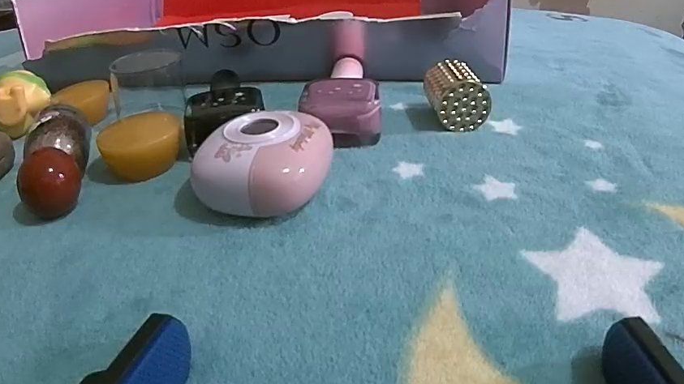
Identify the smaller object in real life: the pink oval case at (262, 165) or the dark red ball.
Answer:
dark red ball
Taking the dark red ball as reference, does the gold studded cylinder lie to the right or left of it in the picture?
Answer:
right
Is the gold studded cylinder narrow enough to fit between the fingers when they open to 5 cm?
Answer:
Yes.
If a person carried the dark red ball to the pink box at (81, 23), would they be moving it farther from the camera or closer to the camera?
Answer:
farther
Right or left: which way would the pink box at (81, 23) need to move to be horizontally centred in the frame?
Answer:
right
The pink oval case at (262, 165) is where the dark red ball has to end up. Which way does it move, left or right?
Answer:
right
